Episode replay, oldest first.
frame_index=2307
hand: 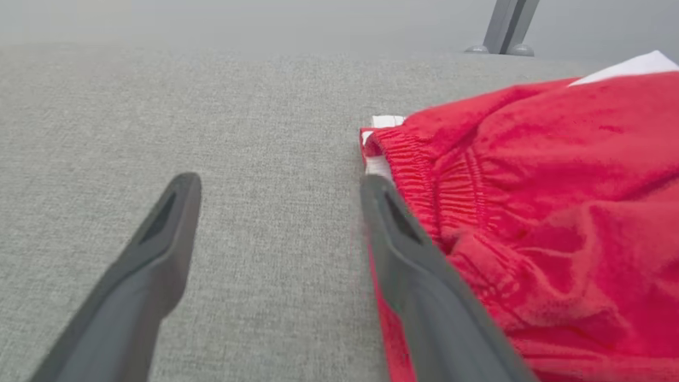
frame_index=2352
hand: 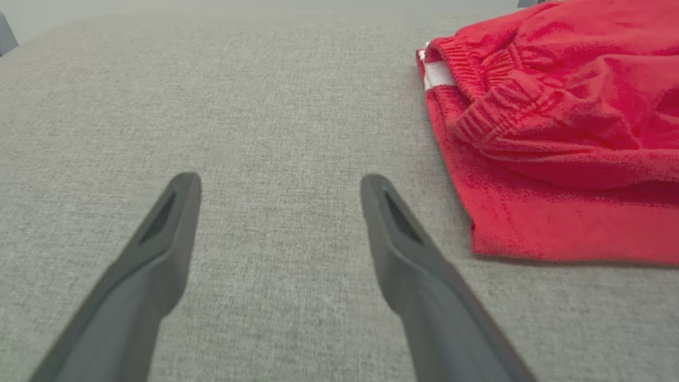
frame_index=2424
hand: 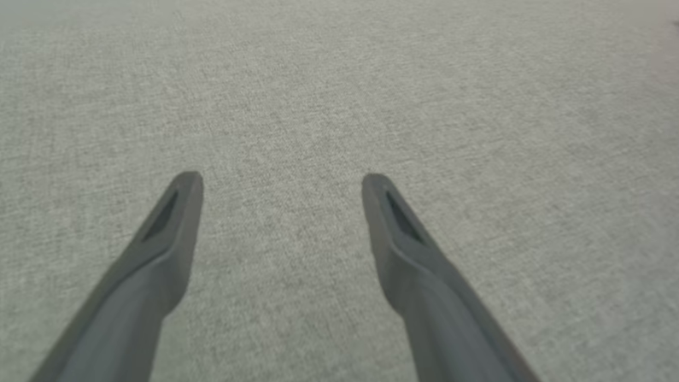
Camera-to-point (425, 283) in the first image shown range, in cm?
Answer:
7.8 centimeters
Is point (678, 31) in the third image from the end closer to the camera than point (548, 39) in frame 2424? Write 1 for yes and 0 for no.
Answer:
0
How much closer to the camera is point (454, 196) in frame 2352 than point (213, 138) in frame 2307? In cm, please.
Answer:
3.7 centimeters
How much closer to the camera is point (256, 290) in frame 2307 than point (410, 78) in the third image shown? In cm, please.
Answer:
3.7 centimeters
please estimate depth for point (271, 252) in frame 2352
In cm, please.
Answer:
18.4 centimeters
